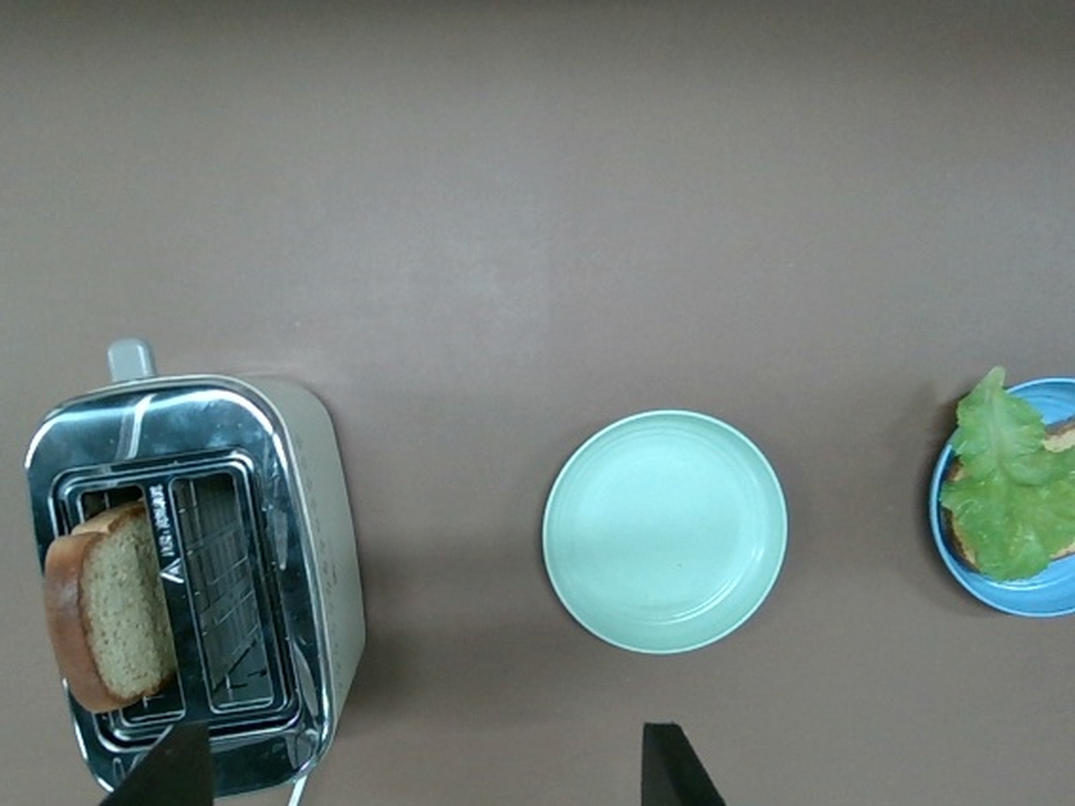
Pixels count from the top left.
> With x growing to the right, is centre_x minus the toaster's x less than zero?
(A) no (B) yes
A
> If the image centre were the origin and the x-axis pointed left, would the toaster's x value be positive or negative?
(A) positive (B) negative
A
